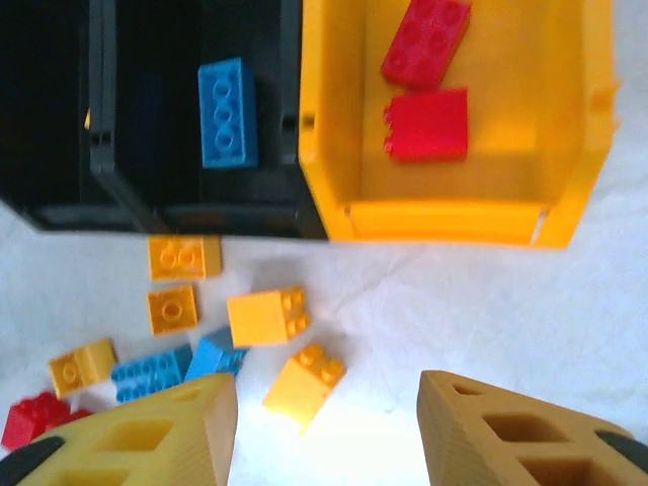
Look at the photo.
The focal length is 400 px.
If this photo were flipped top to bottom, would the red four-stud plastic brick at x=432, y=25 appear to the left or right of the blue lego at x=226, y=83?
(A) left
(B) right
B
If the camera pans right, will the blue brick at x=143, y=377 drift toward the middle of the frame?
(A) no
(B) yes
A
Suppose the picture is shown in a mirror. Does the blue brick at x=143, y=377 then appear on the right?
(A) no
(B) yes
B
Suppose a straight sweep across the picture passes the blue lego at x=226, y=83 and then the red four-stud plastic brick at x=432, y=25. Does it end on the right or left side?
(A) left
(B) right
B
